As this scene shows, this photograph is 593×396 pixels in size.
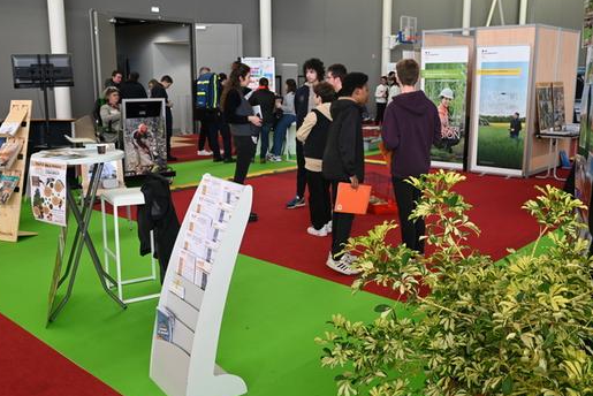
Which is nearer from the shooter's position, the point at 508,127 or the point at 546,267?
the point at 546,267

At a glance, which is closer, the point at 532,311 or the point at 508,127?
the point at 532,311

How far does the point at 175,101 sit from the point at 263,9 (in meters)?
3.11

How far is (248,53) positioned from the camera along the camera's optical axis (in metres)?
13.2

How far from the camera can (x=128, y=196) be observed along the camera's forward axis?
140 inches

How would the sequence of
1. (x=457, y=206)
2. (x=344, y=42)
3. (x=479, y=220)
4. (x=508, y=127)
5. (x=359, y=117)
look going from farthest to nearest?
1. (x=344, y=42)
2. (x=508, y=127)
3. (x=479, y=220)
4. (x=359, y=117)
5. (x=457, y=206)

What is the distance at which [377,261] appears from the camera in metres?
2.06

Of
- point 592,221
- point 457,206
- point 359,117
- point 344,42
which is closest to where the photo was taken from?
point 457,206

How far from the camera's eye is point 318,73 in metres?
5.74

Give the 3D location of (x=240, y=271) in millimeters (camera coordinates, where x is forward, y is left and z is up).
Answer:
(4488, 436, -564)

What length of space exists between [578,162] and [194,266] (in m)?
2.58

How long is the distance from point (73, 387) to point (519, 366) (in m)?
2.14

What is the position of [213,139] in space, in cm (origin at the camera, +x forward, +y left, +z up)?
(978, 140, 99)

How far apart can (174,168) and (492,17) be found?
48.1ft

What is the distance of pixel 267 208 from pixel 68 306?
3015mm

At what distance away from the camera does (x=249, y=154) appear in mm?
5860

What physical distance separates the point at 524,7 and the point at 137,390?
69.9 feet

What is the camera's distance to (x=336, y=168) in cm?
420

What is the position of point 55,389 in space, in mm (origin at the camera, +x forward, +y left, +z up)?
(2829, 1164, -927)

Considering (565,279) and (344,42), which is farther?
(344,42)

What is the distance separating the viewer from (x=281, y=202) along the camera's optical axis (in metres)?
6.83

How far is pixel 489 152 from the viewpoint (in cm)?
839

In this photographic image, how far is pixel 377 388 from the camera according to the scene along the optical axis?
69.7 inches
